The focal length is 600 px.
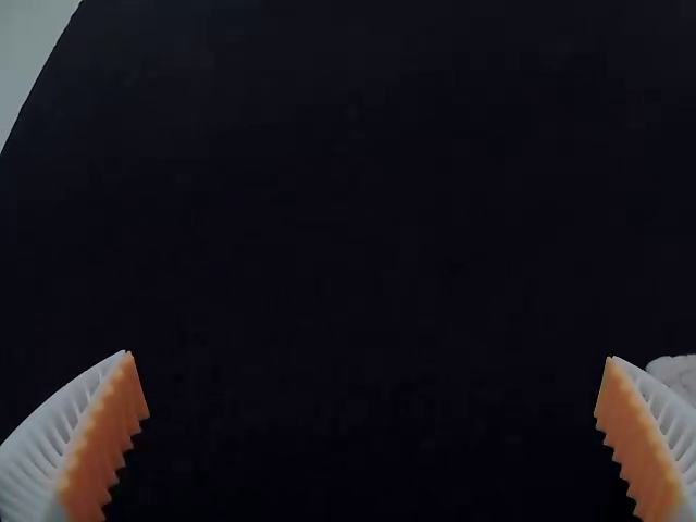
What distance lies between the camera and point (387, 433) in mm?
219

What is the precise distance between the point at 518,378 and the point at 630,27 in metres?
0.431

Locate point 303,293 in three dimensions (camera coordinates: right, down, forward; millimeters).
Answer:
(-31, 9, 265)

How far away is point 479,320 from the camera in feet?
0.841

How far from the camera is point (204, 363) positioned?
0.237 m

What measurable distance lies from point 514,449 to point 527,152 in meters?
0.190

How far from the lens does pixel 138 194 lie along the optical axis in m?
0.308

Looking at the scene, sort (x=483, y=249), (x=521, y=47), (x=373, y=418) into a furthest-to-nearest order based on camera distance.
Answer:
(x=521, y=47)
(x=483, y=249)
(x=373, y=418)

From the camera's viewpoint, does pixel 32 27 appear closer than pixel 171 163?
No

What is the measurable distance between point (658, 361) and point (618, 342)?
0.022m

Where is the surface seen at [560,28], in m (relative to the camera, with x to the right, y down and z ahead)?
(0.166, -0.218, 0.474)

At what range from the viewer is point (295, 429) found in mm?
220

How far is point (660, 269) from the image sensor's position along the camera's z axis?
0.914ft

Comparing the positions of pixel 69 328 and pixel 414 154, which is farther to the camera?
pixel 414 154

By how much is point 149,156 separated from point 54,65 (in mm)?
209

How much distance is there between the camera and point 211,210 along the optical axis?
0.300 metres

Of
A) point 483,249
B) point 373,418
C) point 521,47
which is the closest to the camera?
point 373,418

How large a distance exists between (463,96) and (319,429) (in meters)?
0.251

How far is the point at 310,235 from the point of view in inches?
11.38

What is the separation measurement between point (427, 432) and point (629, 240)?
0.156m

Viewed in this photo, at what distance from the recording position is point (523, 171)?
32.8 centimetres

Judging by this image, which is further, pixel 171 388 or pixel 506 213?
pixel 506 213

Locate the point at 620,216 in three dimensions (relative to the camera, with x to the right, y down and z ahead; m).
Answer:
(0.135, -0.030, 0.305)
